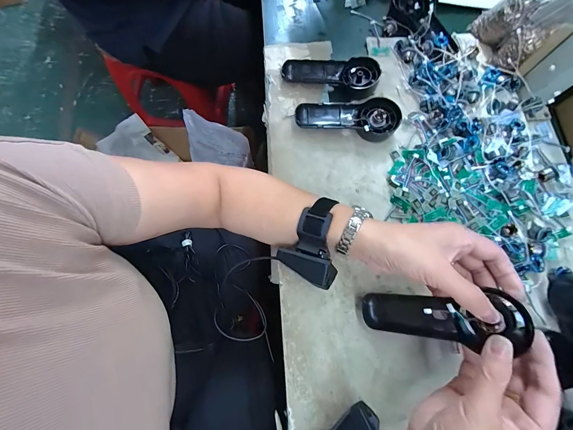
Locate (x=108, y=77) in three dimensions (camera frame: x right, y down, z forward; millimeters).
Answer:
(-845, -651, 1277)

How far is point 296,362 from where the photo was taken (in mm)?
346

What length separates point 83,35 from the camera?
4.409ft

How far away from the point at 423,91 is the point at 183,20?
0.595 meters

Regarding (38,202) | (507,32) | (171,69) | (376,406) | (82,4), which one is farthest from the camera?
(171,69)

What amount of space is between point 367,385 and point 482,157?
13.61 inches

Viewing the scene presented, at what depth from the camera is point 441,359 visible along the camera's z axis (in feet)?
1.153

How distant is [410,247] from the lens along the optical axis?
0.875 ft

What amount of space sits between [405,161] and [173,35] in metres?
0.653

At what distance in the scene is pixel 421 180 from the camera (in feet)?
1.312

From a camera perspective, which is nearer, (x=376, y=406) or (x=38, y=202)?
(x=38, y=202)

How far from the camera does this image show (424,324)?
11.77 inches

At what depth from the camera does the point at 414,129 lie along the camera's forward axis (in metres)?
0.430

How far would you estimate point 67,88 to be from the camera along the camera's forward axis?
131.5 centimetres

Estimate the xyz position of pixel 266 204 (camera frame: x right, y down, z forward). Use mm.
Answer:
(-24, -13, 331)

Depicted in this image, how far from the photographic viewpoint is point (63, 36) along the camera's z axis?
135.7 cm

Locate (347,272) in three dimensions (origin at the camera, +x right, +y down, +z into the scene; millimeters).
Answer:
(81, 76, 374)

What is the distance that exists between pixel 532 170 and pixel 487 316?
0.279m

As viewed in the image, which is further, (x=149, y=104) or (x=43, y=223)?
(x=149, y=104)

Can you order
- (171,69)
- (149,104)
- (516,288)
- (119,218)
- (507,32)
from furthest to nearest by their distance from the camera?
1. (149,104)
2. (171,69)
3. (507,32)
4. (516,288)
5. (119,218)

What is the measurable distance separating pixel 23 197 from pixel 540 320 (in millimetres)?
534

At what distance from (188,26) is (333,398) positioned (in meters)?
0.825

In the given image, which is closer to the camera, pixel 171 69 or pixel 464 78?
pixel 464 78
